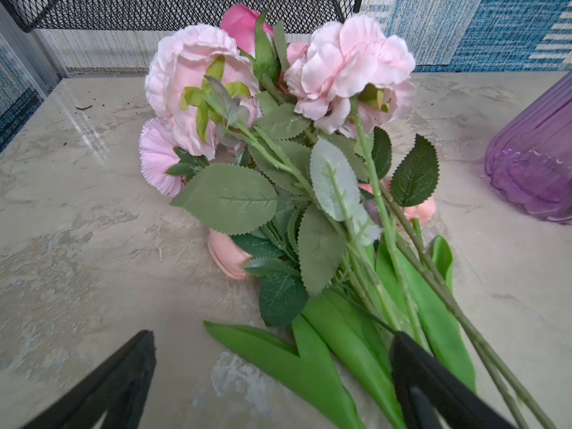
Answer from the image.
Work out which of the surface at (203, 375) and the surface at (412, 395) is closer to the camera.

surface at (412, 395)

Which is at a greater distance from the camera, the surface at (447, 393) or the pink flowers near (347, 70)?

pink flowers near (347, 70)

Between the surface at (270, 185) and the surface at (131, 126), which is further from where the shot was taken?

surface at (131, 126)

How far back from the lens is the surface at (354, 38) (millimetres)? Leave out the unit.

135

does the surface at (359, 309) sit further than 300 mm away from the lens

No

Length of the straight line joining the pink flowers near (347, 70) and the surface at (131, 126) (millimetres)? Leave out the unit.

247

